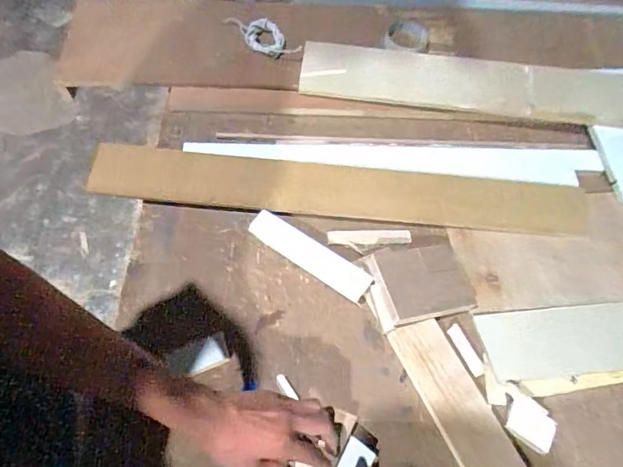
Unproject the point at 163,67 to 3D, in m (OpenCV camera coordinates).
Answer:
(-0.269, -0.300, 0.827)

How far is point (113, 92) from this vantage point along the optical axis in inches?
69.46

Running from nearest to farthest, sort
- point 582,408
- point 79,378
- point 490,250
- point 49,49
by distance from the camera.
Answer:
point 79,378, point 582,408, point 490,250, point 49,49

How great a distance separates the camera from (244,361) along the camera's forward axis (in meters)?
0.615

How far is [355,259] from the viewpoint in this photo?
2.282 feet

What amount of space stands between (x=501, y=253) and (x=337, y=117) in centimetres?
36.2

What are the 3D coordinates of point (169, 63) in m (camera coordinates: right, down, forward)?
(-0.257, -0.310, 0.830)

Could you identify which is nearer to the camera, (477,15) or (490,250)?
(490,250)

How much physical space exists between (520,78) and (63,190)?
4.775ft

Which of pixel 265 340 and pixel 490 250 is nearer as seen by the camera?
pixel 265 340

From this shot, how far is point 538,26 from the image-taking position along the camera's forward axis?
2.897 feet

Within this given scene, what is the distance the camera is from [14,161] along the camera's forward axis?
1.653 meters

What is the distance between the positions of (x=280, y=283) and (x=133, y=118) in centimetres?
134.2

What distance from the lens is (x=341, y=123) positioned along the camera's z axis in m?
0.815

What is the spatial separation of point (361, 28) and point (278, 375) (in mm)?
694

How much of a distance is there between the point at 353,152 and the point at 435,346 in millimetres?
343

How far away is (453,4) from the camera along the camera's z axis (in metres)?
0.884

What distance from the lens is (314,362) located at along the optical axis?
24.42 inches

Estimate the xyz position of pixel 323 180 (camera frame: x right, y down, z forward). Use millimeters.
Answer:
(19, -86, 734)

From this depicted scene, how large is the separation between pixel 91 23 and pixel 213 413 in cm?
73.7

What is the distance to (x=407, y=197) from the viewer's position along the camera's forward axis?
72.8 centimetres

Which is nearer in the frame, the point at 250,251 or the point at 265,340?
the point at 265,340

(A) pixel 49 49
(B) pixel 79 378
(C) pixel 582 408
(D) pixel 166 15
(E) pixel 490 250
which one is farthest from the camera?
(A) pixel 49 49
